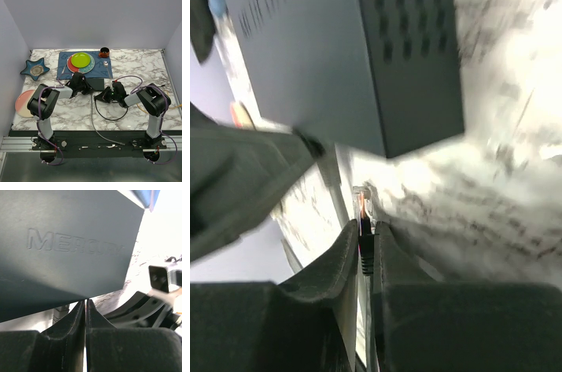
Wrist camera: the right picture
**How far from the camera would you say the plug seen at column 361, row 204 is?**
5.6 inches.

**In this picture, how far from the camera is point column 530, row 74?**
2.4 inches.

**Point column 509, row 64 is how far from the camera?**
2.5 inches.

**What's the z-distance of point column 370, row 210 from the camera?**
5.8 inches.

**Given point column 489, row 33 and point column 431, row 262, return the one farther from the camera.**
Point column 431, row 262.

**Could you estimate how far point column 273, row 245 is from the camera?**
28.4 inches.

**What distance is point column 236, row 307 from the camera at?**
1.3 inches.

